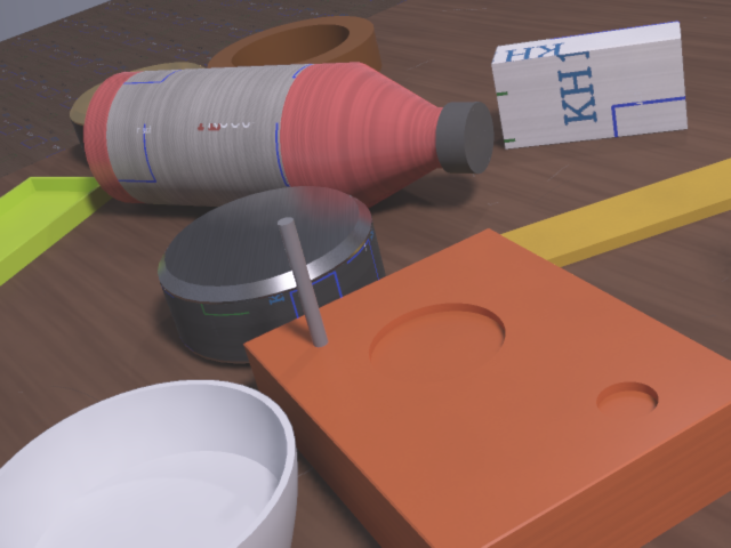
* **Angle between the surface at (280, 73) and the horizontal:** 4 degrees
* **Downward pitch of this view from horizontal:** 29 degrees
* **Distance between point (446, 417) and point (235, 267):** 123 mm
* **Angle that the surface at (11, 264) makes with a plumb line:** 0 degrees
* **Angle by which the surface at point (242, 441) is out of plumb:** 18 degrees
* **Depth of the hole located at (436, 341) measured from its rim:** 3 mm
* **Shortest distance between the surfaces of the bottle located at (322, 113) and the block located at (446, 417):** 59 mm
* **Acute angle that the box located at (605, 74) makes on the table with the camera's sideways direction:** 13 degrees
